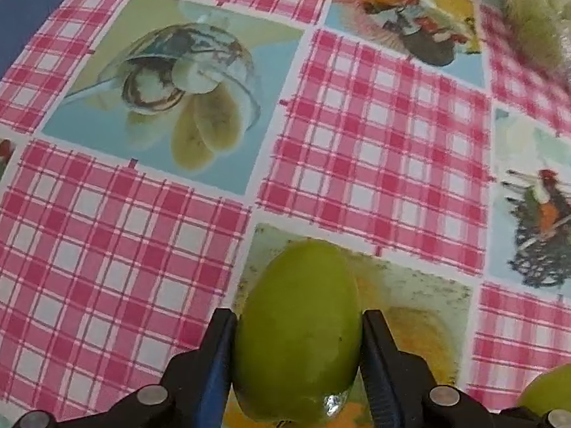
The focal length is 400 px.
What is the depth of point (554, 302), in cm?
19.8
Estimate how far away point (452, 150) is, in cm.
21.9
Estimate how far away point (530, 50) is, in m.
0.256
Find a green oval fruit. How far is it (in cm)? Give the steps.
Pixel: (298, 339)
Endpoints: (237, 326), (360, 342)
Apparent size = sqrt((360 - 237)**2 + (342 - 326)**2) = 124 px
Physical size ~ 3.3 cm
Distance from the camera = focal length * physical size / apparent size = 400 * 3.3 / 124 = 10.6 cm
